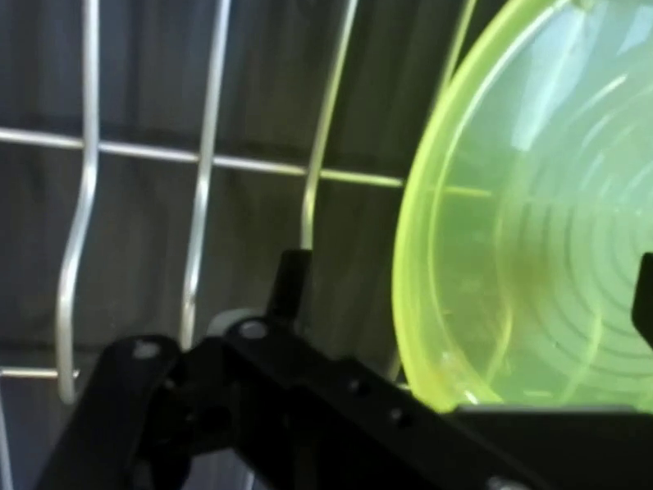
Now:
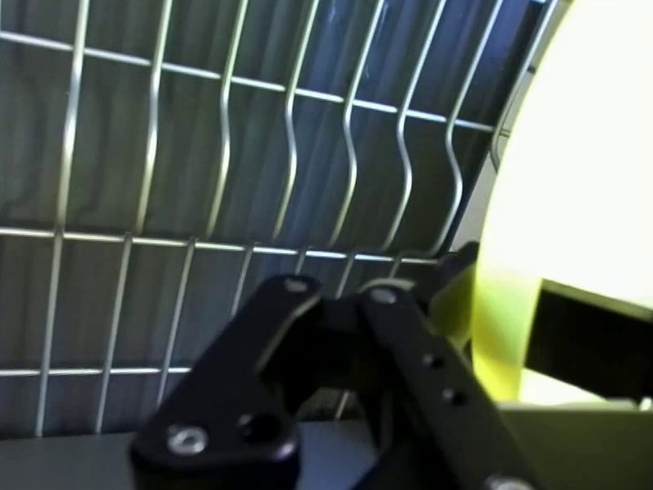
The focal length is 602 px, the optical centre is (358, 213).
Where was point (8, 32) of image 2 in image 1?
[111, 141]
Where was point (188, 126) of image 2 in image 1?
[352, 246]
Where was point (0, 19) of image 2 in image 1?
[101, 122]
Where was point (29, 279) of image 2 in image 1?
hidden
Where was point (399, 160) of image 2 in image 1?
hidden
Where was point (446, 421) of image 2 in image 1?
on the gripper
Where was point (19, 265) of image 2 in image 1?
hidden
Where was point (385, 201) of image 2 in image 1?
hidden
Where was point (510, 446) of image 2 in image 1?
on the gripper
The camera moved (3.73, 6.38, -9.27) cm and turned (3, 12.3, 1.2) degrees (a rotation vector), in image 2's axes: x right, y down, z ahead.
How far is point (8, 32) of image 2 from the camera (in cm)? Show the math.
Match in image 1: (111, 141)
Lens distortion: small
Without the rotation = (111, 141) rotated by (-3, -12.3, -1.2) degrees = (-57, 173)
Parallax in y = 173 - 32 = 141 px
Pixels from centre = 173 - 213 = -40 px
Depth = (focal length × move down - pixels from centre × move ahead) / parallax = (602 × 6.38 - (-40) × (-9.27)) / 141 = (3840.76 - 370.8) / 141 = 3469.96 / 141 = 24.6 cm
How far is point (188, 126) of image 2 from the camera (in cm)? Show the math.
Match in image 1: (352, 246)
Lens distortion: small
Without the rotation = (352, 246) rotated by (-3, -12.3, -1.2) degrees = (221, 281)
Parallax in y = 281 - 126 = 155 px
Pixels from centre = 281 - 213 = 68 px
Depth = (focal length × move down - pixels from centre × move ahead) / parallax = (602 × 6.38 - 68 × (-9.27)) / 155 = (3840.76 - (-630.36)) / 155 = 4471.12 / 155 = 28.8 cm
